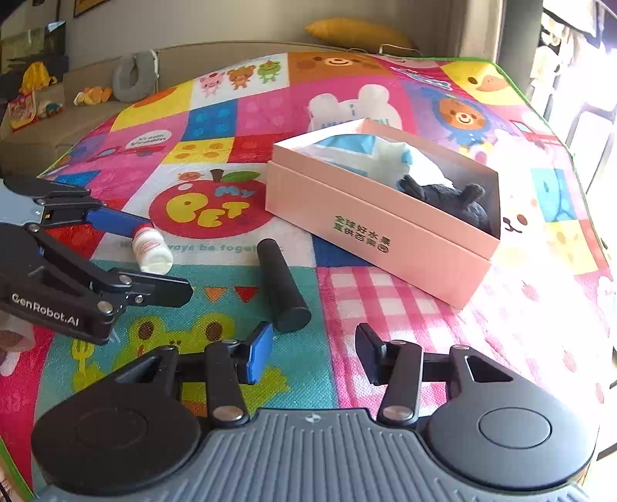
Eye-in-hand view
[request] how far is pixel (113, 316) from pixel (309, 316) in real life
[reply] 4.2 inches
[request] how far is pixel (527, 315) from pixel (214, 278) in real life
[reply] 10.7 inches
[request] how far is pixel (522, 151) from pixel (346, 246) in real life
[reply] 15.4 inches
